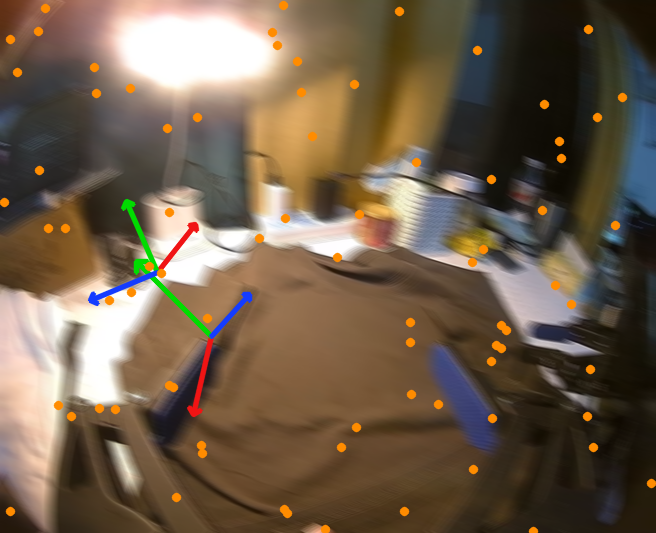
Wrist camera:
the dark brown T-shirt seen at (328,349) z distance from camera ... 24.6 centimeters
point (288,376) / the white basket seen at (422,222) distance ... 30.5 centimeters
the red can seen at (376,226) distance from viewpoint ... 40.2 centimeters
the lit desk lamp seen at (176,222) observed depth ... 34.5 centimeters
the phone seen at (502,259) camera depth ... 43.3 centimeters
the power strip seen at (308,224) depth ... 40.8 centimeters
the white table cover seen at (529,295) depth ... 35.5 centimeters
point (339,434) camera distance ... 17.3 centimeters
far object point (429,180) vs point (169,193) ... point (429,180)
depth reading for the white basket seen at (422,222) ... 37.9 centimeters
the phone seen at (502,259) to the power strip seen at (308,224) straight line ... 40.1 centimeters
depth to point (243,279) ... 29.7 centimeters
